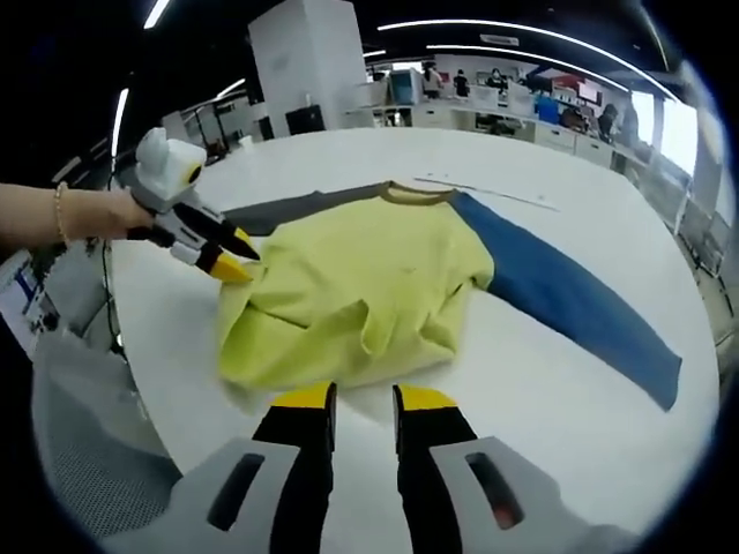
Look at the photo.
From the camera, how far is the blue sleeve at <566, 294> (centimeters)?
The depth is 19.6 centimeters.
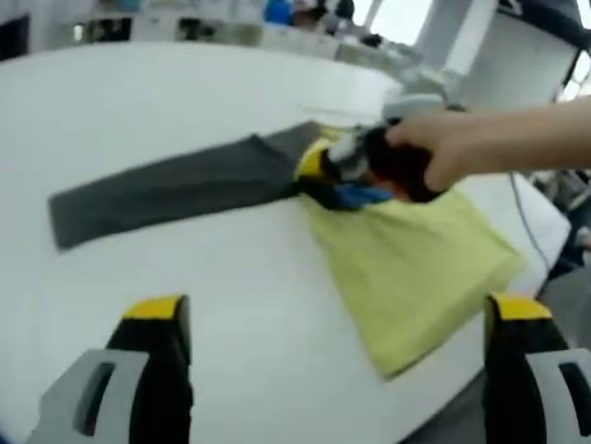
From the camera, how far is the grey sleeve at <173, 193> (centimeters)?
The depth is 29.2 centimeters.
